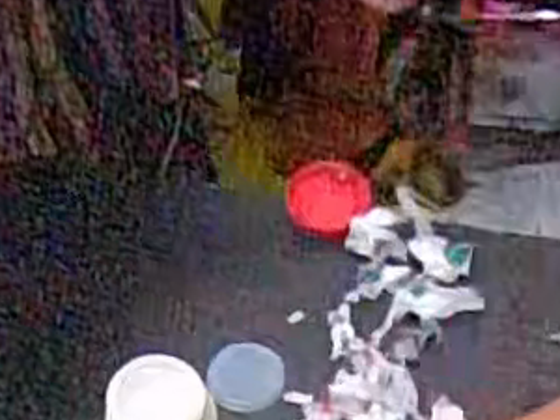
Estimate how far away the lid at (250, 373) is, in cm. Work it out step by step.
Opposite edges: (205, 378), (285, 378)
True span ≈ 4.7 cm
Span in the image = 285 - 205 = 80 px
Focal length ≈ 1220 px
Depth = focal length · true span / span in the image = 1220 · 4.7 / 80 = 71.7 cm
